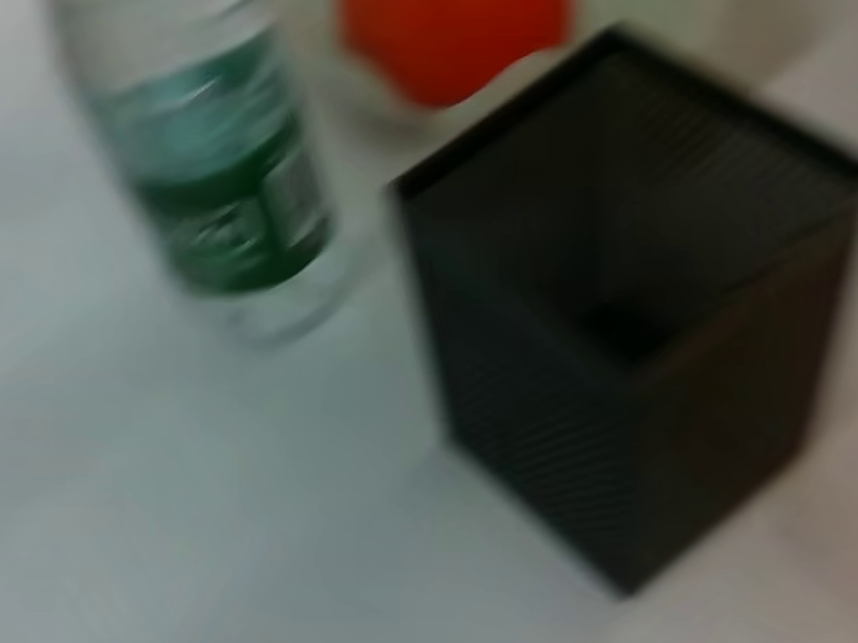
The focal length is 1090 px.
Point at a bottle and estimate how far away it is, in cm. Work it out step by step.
Position in the image: (171, 55)
Endpoints: (118, 163), (297, 106)
Size in pixels = sqrt((297 - 118)**2 + (163 - 106)**2) = 188 px
Physical size ~ 5.3 cm
Distance = focal length * physical size / size in pixels = 1090 * 5.3 / 188 = 30.7 cm
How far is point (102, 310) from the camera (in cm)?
39.2
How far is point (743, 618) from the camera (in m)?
0.282
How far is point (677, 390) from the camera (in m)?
0.217
